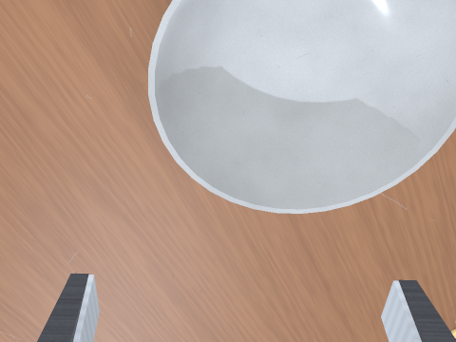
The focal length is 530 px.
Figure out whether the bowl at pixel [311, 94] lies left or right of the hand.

right

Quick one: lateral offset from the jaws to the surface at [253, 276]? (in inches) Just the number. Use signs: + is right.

+1.1

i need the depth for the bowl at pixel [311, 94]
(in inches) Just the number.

10.9

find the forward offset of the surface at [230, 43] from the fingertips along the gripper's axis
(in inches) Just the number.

6.6

